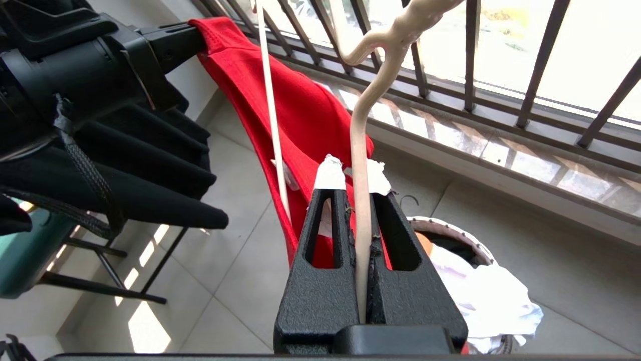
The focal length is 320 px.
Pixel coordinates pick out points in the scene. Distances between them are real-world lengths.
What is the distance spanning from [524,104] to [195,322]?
4.671ft

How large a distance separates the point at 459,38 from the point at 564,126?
31.6 centimetres

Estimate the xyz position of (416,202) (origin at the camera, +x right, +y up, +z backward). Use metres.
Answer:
(0.340, -0.074, -1.165)

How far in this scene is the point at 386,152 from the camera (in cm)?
129.0

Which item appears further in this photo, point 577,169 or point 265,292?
point 265,292

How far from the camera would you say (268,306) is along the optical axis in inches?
49.96

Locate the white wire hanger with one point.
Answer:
[362,200]

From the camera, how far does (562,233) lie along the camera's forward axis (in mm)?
946

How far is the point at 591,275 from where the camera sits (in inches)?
34.90

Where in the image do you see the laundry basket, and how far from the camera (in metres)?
(470, 245), 0.761 metres

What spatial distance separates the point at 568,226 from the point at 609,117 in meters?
0.44

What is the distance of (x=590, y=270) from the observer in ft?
2.92

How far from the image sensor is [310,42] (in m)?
1.10

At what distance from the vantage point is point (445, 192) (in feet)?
3.70

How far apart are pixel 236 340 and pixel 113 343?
0.73 metres

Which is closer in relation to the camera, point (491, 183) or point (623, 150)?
point (623, 150)

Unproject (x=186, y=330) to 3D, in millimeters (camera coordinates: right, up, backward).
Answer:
(-581, -637, -1385)

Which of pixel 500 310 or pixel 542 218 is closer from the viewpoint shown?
pixel 500 310

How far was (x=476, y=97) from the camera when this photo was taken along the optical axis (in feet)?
2.73
